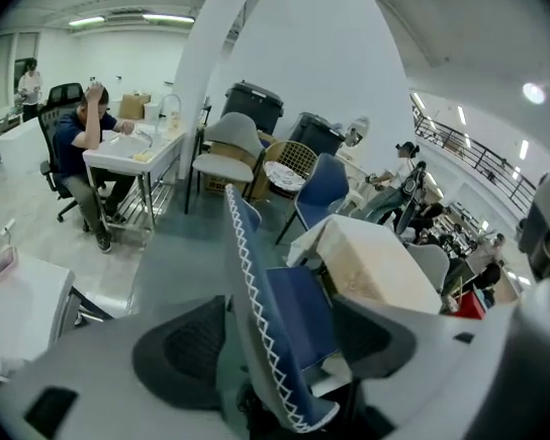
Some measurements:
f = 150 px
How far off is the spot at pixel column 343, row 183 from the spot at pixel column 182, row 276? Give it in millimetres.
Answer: About 1317 millimetres, straight-line.
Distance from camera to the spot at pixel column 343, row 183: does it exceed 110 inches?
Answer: no
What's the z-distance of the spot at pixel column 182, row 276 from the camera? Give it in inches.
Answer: The spot at pixel column 182, row 276 sits about 32.1 inches away.
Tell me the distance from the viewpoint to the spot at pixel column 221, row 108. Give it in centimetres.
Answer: 177.3 centimetres.
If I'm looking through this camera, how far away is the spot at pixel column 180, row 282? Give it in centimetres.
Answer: I'd say 78.5 centimetres.
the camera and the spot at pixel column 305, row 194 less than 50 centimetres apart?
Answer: no
